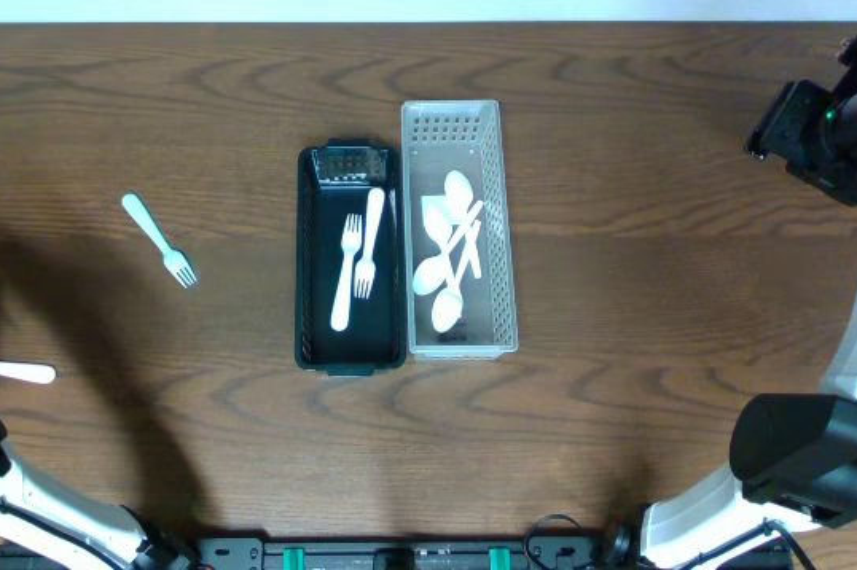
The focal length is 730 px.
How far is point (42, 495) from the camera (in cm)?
57.3
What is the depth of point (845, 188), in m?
0.616
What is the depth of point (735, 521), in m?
0.552
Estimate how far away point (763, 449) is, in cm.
47.7
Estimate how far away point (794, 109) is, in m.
0.620
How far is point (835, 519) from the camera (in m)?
0.490
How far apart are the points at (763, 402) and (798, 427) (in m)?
0.057
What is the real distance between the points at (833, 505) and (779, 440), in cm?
6.7
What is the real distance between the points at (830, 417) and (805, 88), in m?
0.337
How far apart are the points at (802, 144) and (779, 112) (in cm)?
3.3
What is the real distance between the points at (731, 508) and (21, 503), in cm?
53.5
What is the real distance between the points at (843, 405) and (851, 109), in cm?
25.6
